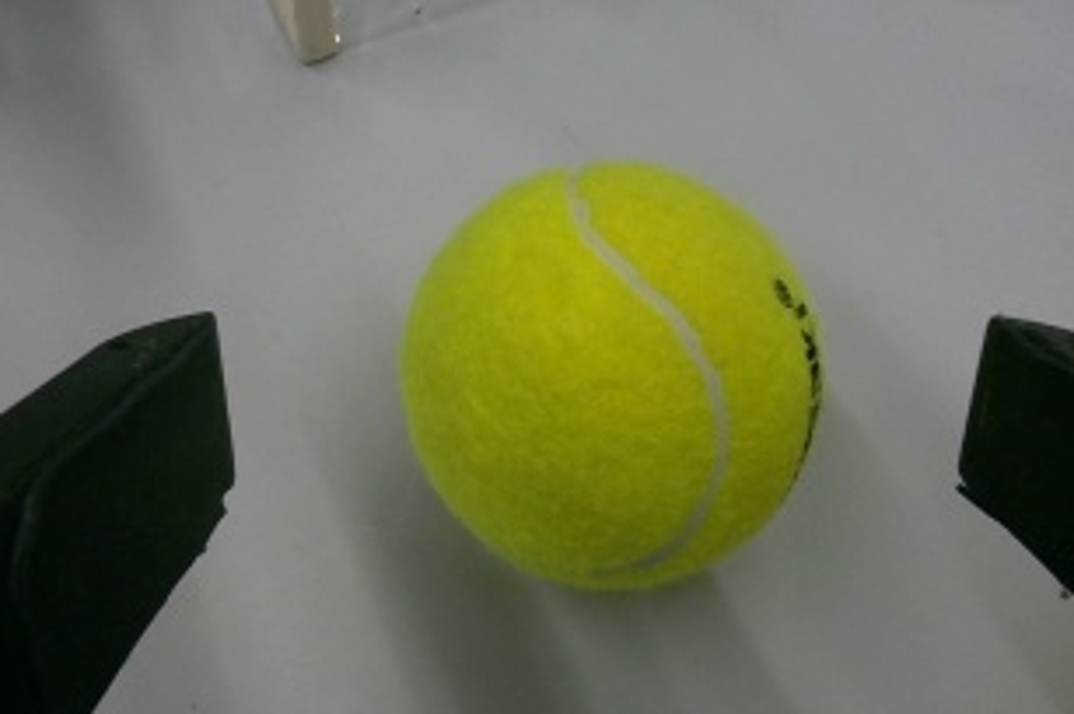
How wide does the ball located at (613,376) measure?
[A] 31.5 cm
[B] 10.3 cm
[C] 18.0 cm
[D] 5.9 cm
[D] 5.9 cm
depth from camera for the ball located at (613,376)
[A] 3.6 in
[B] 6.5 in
[A] 3.6 in
